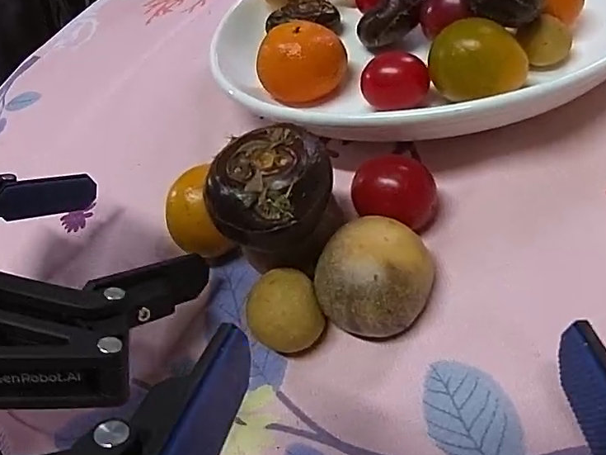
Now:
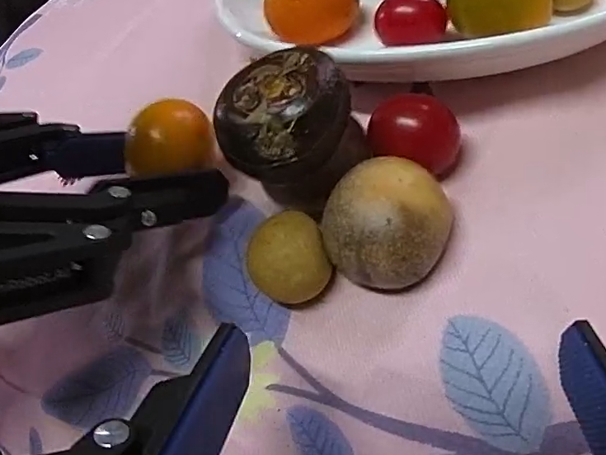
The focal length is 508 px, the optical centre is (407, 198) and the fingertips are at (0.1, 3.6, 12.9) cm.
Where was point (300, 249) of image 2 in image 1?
[296, 305]
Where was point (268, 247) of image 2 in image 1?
[267, 304]
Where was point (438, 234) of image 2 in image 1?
[420, 288]
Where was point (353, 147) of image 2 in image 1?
[335, 216]
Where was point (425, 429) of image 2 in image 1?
out of view
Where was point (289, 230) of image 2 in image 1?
[285, 289]
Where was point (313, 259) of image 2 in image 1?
[307, 314]
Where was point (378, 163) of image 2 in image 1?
[364, 222]
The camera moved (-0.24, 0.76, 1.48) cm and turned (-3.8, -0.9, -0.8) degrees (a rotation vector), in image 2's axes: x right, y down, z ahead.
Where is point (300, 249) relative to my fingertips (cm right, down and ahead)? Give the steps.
In image 1: (296, 305)
Lens distortion: too large to triangulate
Depth ≈ 15.0 cm
Right of the camera = (x - centre x) · depth / focal length = (300 - 407) · 15.0 / 508 = -3.2 cm
Down from the camera = (y - centre y) · depth / focal length = (249 - 198) · 15.0 / 508 = 1.5 cm
Offset = (right, down, depth) - fingertips = (-3.2, 1.5, 15.0) - (0.1, 3.6, 12.9) = (-3.3, -2.1, 2.1) cm
Between the fingers? no
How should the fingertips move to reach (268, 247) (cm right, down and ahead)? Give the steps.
In image 1: (267, 304)
Lens distortion: too large to triangulate
Depth ≈ 15.0 cm
Right of the camera = (x - centre x) · depth / focal length = (268 - 407) · 15.0 / 508 = -4.1 cm
Down from the camera = (y - centre y) · depth / focal length = (247 - 198) · 15.0 / 508 = 1.4 cm
Offset = (right, down, depth) - fingertips = (-4.1, 1.4, 15.0) - (0.1, 3.6, 12.9) = (-4.2, -2.2, 2.1) cm
Between the fingers? no
